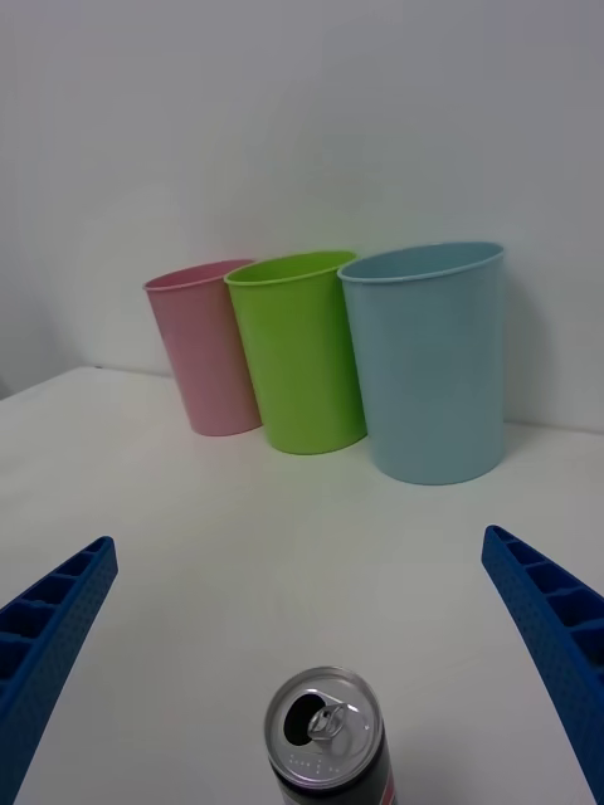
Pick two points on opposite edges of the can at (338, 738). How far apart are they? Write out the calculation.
Physical size: about 5.0 cm
Opposite edges: (267, 751), (384, 730)
Size in pixels = sqrt((384 - 267)^2 + (751 - 730)^2) = 119 px
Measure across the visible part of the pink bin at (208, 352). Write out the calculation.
Physical size: about 25.9 cm
Opposite edges: (198, 266), (207, 436)
Size in pixels = sqrt((207 - 198)^2 + (436 - 266)^2) = 170 px
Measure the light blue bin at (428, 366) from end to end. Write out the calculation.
Physical size: about 26.6 cm
Opposite edges: (418, 247), (461, 482)
Size in pixels = sqrt((461 - 418)^2 + (482 - 247)^2) = 239 px
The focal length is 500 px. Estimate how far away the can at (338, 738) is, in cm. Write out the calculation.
Depth = focal length * physical size / size in pixels = 500 * 5.0 / 119 = 21.0 cm
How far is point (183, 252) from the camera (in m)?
0.82
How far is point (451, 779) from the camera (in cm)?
27.1
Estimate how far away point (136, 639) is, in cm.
40.2
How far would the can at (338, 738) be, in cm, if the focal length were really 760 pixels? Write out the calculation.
Depth = focal length * physical size / size in pixels = 760 * 5.0 / 119 = 31.9 cm
